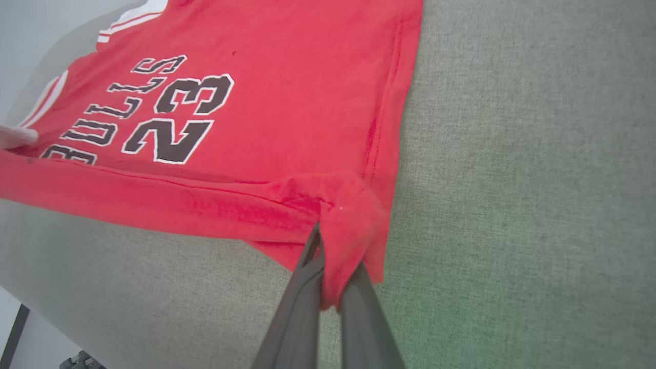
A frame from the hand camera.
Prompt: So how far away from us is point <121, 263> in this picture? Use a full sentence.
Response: The depth of point <121, 263> is 0.208 metres.

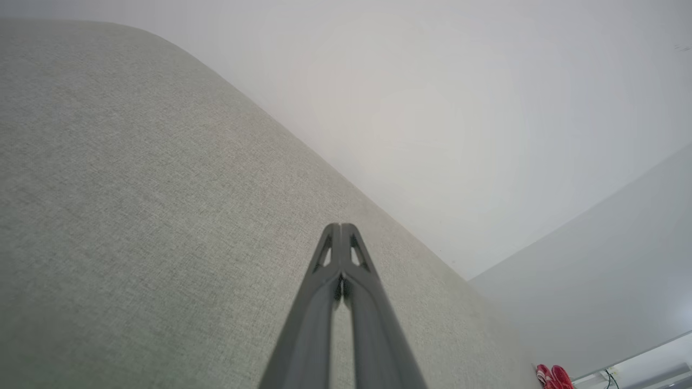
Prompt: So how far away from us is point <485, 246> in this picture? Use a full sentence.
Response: The depth of point <485, 246> is 0.779 metres.

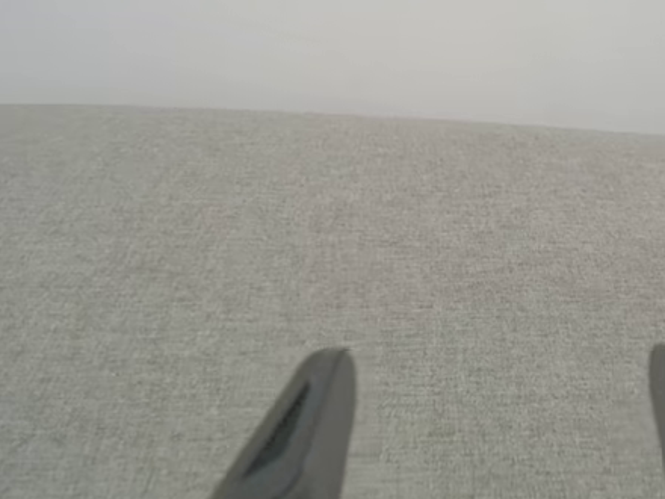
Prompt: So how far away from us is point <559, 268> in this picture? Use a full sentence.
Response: The depth of point <559, 268> is 0.271 metres.

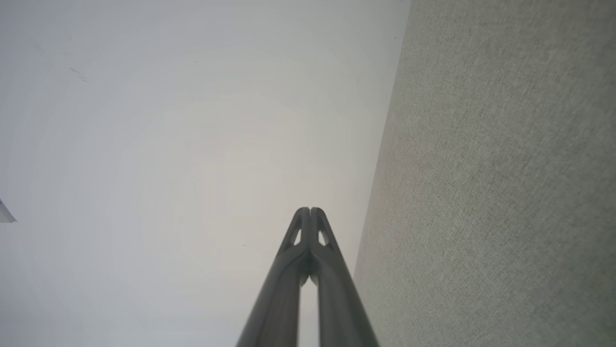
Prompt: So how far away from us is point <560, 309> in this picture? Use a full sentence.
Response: The depth of point <560, 309> is 0.117 metres.

